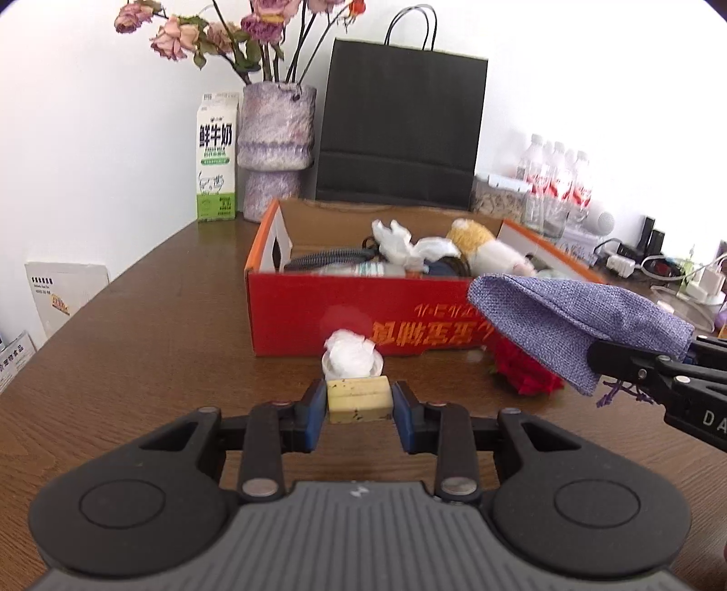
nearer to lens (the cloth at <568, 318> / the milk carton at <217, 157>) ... The cloth.
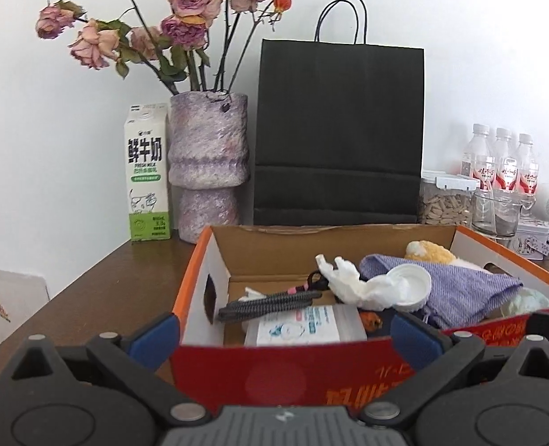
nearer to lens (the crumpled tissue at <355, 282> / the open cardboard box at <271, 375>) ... The open cardboard box.
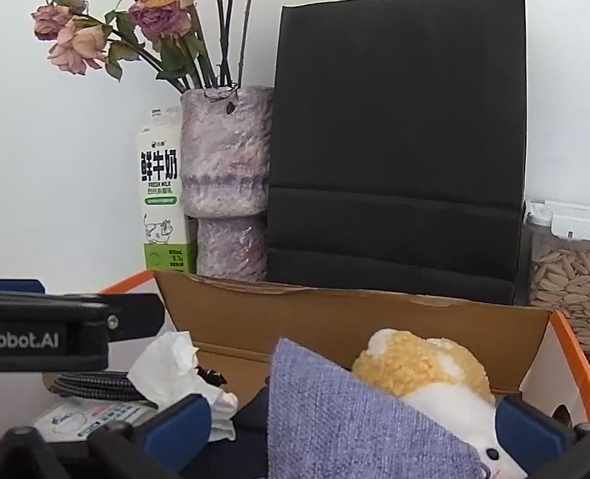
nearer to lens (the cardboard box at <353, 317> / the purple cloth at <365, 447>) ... The purple cloth.
